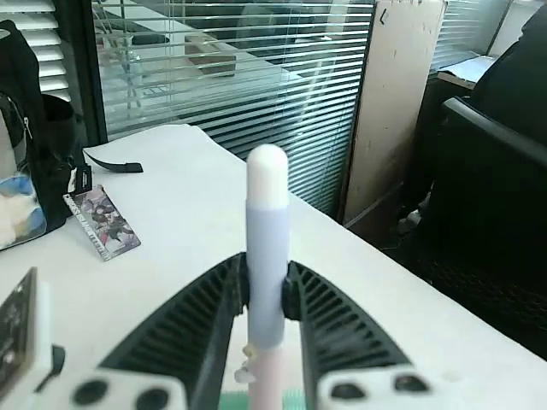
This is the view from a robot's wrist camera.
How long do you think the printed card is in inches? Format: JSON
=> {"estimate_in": 3.1}
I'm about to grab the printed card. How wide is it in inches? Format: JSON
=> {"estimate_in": 1.7}
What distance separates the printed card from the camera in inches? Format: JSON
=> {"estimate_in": 16.6}
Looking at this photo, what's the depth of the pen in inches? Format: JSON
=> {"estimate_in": 4.8}
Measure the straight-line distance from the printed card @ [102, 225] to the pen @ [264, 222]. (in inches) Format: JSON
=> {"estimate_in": 13.8}
